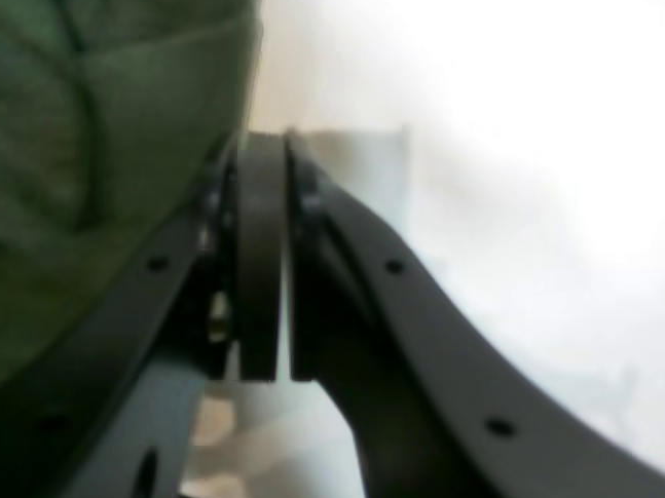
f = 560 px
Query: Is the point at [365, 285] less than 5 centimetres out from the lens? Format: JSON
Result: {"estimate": false}
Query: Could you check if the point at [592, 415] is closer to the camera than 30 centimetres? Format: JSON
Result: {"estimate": true}
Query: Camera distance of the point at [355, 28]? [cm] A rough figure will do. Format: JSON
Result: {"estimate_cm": 15}
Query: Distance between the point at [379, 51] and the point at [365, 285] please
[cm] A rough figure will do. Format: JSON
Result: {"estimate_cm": 9}
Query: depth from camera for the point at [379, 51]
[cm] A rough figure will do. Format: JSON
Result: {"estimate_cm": 15}
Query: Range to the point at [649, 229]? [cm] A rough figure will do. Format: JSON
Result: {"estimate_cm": 16}
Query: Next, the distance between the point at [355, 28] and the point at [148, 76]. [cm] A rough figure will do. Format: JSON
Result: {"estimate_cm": 5}
